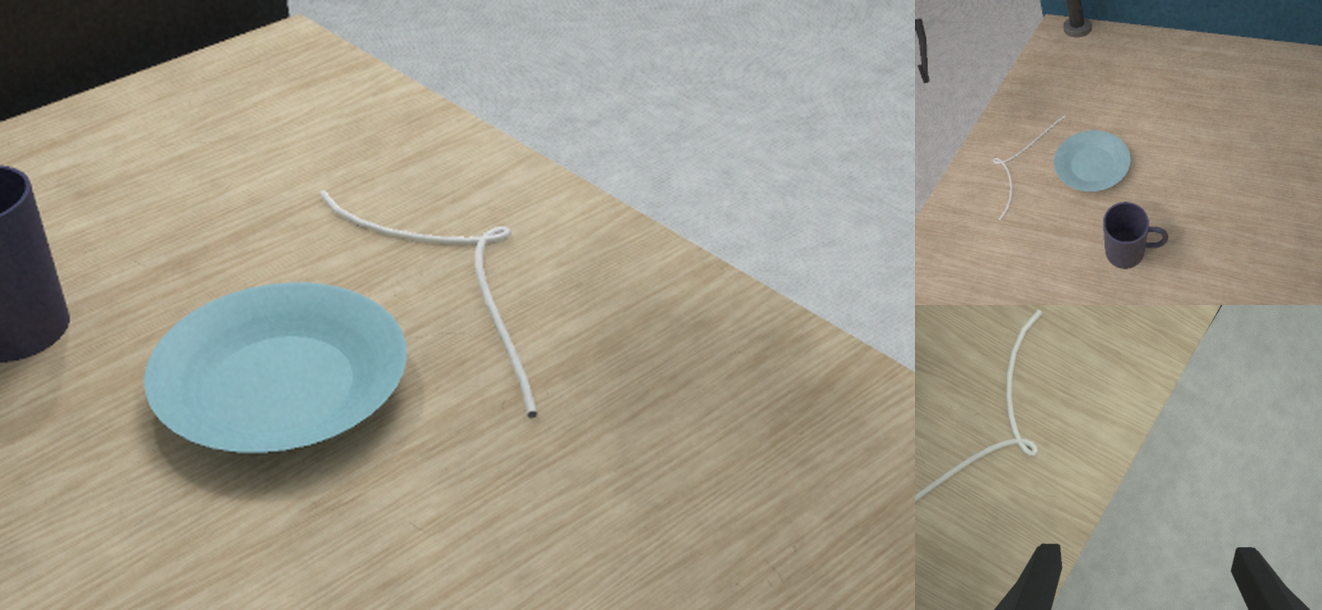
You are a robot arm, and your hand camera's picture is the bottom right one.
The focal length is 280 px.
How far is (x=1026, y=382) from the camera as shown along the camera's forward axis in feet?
1.001

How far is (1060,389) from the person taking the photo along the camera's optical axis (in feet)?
1.000

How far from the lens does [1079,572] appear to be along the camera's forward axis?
1121mm

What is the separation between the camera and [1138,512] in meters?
1.139

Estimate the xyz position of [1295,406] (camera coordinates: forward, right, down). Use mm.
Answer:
(1173, 746, -215)

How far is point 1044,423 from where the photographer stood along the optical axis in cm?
30.2

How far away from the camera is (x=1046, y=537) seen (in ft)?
0.963

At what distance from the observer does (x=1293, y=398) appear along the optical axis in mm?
1175

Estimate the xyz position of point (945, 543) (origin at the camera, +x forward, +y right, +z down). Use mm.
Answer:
(293, -182, 90)

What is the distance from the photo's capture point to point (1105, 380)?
1.003 ft

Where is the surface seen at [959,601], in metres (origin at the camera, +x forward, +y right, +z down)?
(0.289, -0.167, 0.151)

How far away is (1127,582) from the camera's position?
1119 mm
